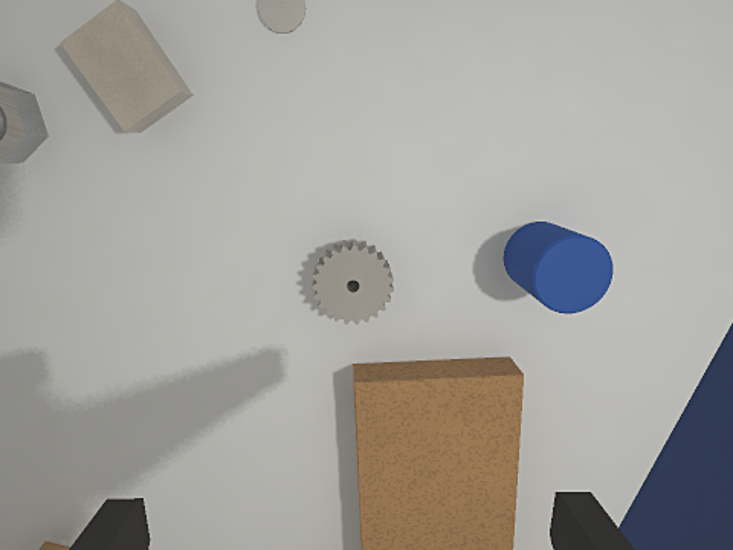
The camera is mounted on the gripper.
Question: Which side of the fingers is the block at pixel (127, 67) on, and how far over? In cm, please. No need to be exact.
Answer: Left by 9 centimetres.

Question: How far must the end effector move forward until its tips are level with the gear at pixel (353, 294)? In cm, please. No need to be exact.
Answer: Roughly 14 centimetres.

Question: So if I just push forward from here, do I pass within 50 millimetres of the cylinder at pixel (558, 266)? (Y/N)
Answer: N.

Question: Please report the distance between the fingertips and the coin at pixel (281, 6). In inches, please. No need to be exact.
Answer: Roughly 8 inches.

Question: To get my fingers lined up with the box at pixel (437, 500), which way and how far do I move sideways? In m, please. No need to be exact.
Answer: Right by 0.05 metres.

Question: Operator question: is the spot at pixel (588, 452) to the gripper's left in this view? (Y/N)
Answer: N.

